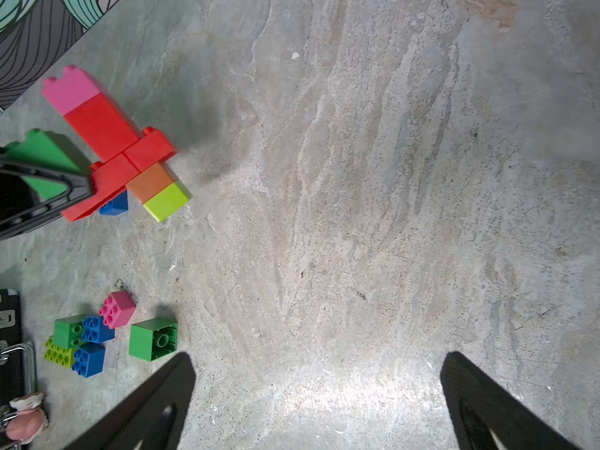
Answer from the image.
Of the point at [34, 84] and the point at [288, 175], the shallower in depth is the point at [288, 175].
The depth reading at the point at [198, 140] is 32.2 centimeters.
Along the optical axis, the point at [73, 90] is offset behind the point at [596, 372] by 5.0 centimeters.
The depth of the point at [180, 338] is 30.9 centimeters.
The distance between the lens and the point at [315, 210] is 24.9 centimeters.
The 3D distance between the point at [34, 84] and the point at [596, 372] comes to 88.9 centimeters.
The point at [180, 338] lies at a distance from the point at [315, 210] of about 21.8 centimeters.
